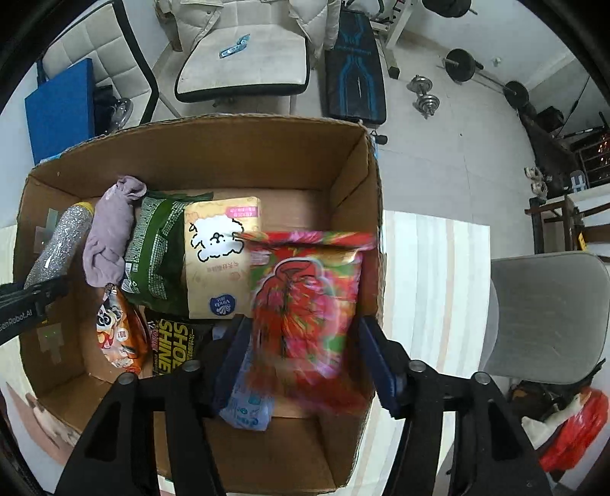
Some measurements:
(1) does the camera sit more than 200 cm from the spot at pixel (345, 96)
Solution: no
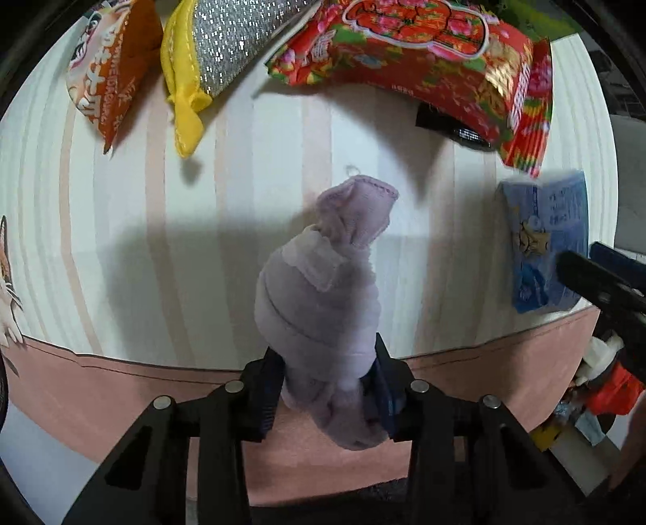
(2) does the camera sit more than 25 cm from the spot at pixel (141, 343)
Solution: no
